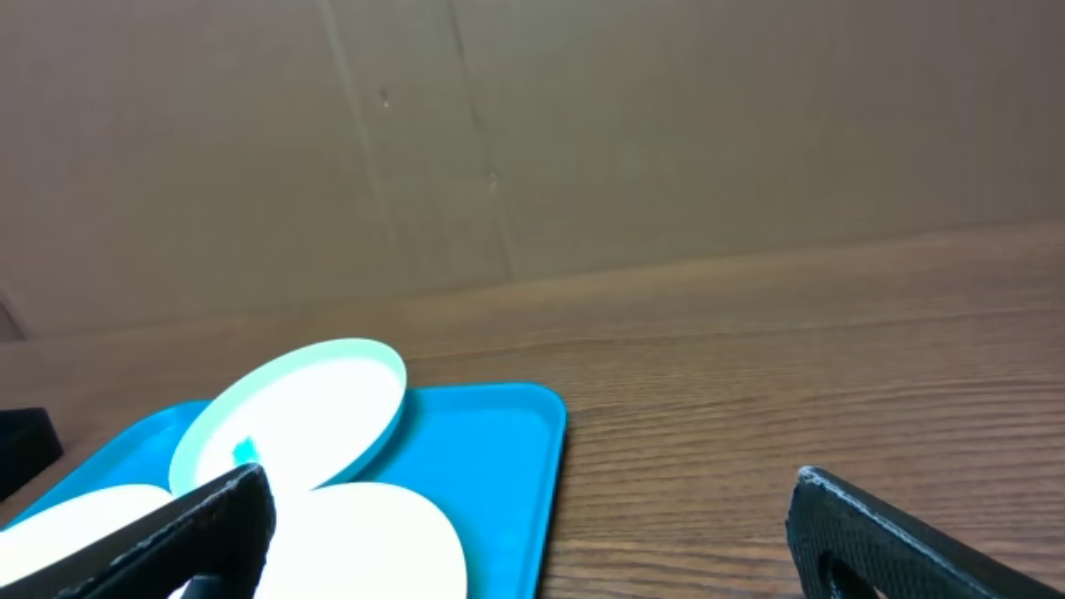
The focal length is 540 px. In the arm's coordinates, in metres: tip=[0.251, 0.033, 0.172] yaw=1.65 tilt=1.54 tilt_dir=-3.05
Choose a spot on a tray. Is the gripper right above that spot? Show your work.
Tray: at (471, 451)
Going straight down, the gripper lands: below the picture
Offset right in the picture ≈ -0.080 m
Offset up in the picture ≈ 0.224 m
Picture right, in the arm's axes = (cos(yaw), sin(yaw)) = (cos(1.65), sin(1.65)) = (-0.079, 0.997)
Picture up, in the arm's axes = (-sin(yaw), cos(yaw)) = (-0.997, -0.079)
Move = offset right * picture right + offset up * picture up = -0.080 * (-0.079, 0.997) + 0.224 * (-0.997, -0.079) = (-0.217, -0.097) m
New position = tip + move = (0.251, 0.033) + (-0.217, -0.097) = (0.034, -0.064) m
Length of the move = sqrt((-0.217)^2 + (-0.097)^2) = 0.238 m
Lined up (within 0.02 m)? 0.238 >= 0.02, so no
